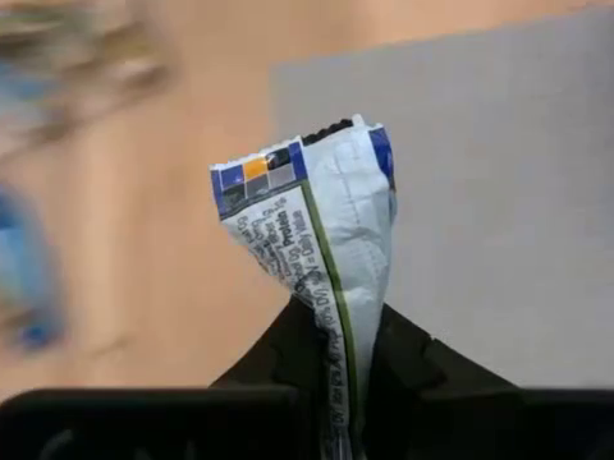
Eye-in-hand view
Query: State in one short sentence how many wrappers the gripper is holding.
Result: The gripper is holding one wrapper.
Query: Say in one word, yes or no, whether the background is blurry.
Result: Yes
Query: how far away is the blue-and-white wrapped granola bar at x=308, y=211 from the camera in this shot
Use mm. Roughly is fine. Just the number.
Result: 85
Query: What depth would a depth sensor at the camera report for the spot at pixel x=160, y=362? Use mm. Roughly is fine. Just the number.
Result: 278
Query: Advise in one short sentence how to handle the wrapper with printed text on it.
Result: Hold it gently but firmly so the thin wrapper doesn't tear or slip.
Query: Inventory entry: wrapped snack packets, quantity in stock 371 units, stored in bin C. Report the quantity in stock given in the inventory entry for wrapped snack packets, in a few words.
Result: 371 units
